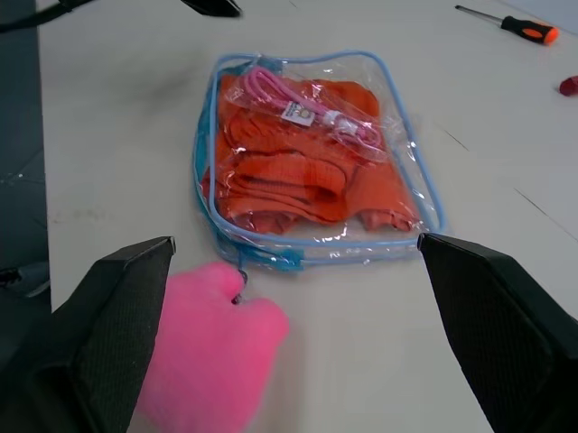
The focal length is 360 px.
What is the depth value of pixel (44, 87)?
15 inches.
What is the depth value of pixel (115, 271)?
3 inches.
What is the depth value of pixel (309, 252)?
10 inches.
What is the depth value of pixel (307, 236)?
11 inches.
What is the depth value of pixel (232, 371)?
7 inches.
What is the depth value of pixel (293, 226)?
11 inches.
